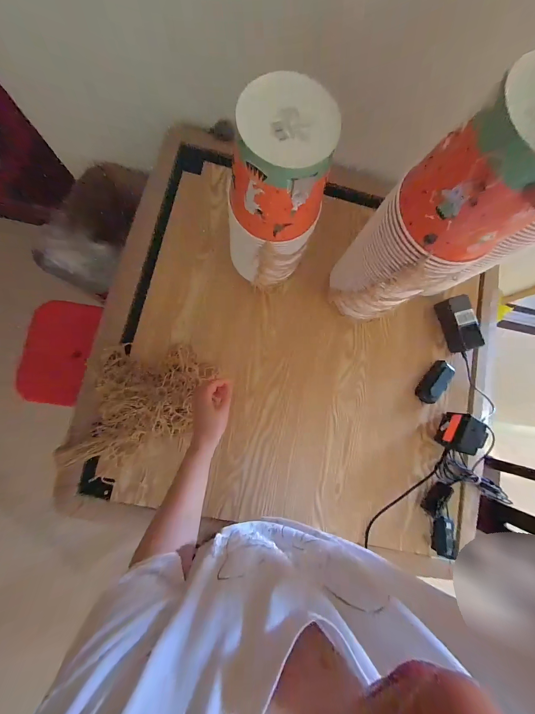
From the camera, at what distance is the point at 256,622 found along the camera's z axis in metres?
0.220

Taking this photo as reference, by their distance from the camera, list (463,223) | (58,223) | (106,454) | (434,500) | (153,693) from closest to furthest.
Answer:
(153,693) < (463,223) < (106,454) < (434,500) < (58,223)

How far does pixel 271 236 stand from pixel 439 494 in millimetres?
659

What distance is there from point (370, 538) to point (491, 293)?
67.4cm

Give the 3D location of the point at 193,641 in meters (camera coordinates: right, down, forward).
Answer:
(-0.060, 0.231, 0.208)

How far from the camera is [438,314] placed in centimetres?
62.5

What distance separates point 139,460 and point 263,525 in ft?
0.977

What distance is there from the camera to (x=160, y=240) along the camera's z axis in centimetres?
58.8

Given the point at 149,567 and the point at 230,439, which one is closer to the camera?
the point at 149,567

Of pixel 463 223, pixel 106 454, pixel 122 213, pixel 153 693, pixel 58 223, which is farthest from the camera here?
pixel 122 213

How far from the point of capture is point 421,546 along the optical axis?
56.7 cm

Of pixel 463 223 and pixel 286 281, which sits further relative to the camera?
pixel 286 281

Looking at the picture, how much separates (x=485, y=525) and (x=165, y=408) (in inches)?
31.39

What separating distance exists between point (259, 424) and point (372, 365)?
0.303 metres

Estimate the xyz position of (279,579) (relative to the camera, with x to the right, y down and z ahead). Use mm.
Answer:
(12, 223, 257)

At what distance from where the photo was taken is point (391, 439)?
1.947 ft

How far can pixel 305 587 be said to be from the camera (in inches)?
9.75

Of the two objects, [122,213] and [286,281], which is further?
[122,213]

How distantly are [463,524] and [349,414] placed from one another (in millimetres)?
372

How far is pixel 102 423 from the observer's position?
51.8 centimetres

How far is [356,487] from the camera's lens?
57.8 cm

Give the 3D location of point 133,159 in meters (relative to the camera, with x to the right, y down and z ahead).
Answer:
(-0.412, -0.607, 0.788)

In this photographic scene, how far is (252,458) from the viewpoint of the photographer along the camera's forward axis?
55.5 centimetres
